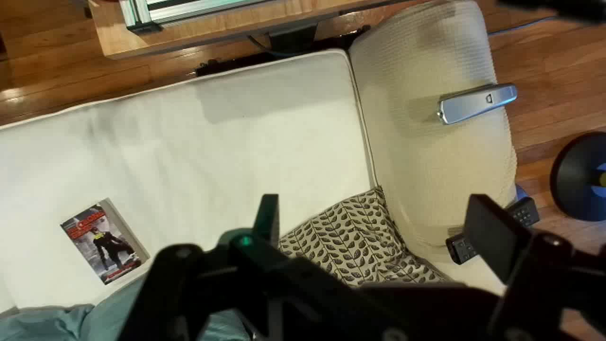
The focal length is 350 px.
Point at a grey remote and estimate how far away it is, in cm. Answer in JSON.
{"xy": [477, 103], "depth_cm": 61.3}
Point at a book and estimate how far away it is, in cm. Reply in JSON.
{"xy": [105, 242], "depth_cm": 80.0}
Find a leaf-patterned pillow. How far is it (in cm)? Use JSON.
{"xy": [350, 237], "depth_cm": 76.0}
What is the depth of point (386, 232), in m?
0.788
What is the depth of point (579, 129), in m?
1.309
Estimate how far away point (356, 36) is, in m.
0.862
